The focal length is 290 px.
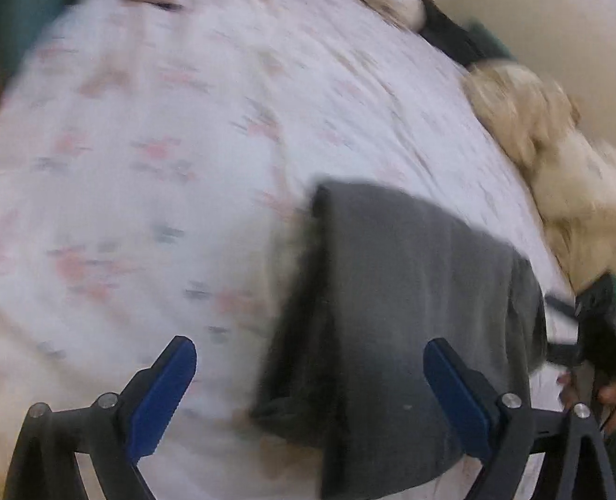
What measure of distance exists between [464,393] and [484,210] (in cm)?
46.5

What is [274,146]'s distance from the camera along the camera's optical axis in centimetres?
27.5

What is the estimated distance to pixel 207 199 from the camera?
224mm

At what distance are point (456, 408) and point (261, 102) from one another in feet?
1.04

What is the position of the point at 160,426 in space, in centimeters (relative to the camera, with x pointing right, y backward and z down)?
(-4.8, -7.2, 5.7)

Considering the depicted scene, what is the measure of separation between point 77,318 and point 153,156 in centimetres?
14.4

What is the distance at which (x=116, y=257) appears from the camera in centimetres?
17.3

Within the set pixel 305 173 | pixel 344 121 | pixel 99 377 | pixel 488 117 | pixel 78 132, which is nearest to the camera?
pixel 99 377

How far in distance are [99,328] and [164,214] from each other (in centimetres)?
9.9

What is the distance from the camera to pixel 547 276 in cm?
50.4

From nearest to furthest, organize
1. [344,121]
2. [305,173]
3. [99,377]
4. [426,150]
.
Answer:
[99,377] < [305,173] < [344,121] < [426,150]

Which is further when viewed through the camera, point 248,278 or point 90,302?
point 248,278

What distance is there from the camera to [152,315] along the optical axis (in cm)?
17.0

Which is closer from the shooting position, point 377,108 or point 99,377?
point 99,377

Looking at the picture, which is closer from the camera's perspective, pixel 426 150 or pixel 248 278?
pixel 248 278

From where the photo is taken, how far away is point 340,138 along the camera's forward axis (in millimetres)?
325

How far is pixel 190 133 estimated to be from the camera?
0.24 m

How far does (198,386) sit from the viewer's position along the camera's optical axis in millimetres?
165

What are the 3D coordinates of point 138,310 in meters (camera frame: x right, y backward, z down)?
(-0.115, -0.168, 0.040)

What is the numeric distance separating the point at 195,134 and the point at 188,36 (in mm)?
171

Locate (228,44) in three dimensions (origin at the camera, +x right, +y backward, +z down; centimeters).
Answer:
(-10.3, -29.5, -26.9)

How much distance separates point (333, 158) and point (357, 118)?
0.317ft

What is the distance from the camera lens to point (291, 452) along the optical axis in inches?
6.74
